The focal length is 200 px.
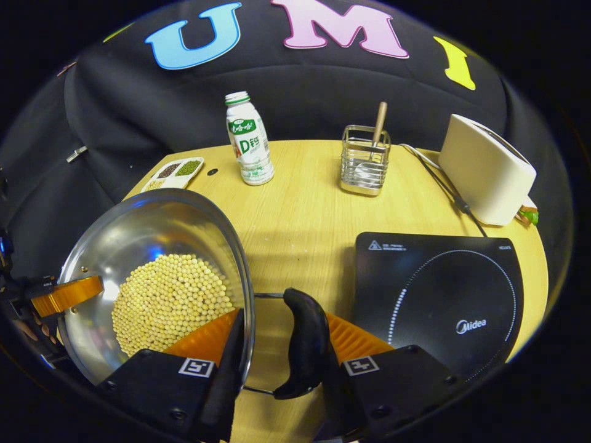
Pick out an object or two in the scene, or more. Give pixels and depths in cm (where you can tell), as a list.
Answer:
- white toaster [488,170]
- white drink bottle [248,138]: 30.8 cm
- pot [152,227]: 18.5 cm
- wire utensil holder [365,160]
- black induction cooktop [434,295]: 15.3 cm

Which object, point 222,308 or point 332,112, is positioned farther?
point 332,112

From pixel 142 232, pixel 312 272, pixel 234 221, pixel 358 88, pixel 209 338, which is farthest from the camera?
pixel 358 88

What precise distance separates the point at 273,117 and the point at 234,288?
0.619 m

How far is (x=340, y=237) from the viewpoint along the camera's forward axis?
0.282 meters

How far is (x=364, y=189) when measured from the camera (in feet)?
1.070

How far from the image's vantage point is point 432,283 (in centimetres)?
16.2

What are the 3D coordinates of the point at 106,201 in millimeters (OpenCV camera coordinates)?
(-845, -114, 586)

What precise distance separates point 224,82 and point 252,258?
61.4 centimetres

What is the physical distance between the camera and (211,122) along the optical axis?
0.563m

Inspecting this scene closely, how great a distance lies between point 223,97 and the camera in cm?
50.1

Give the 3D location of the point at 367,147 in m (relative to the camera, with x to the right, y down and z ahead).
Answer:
(0.109, -0.124, 0.266)

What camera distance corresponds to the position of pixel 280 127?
603 mm

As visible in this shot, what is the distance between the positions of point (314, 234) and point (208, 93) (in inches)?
24.04

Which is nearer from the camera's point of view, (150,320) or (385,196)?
(150,320)

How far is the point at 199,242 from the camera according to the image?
0.182 m

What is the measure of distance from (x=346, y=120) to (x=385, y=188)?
0.366 meters

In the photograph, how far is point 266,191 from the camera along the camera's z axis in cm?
37.1
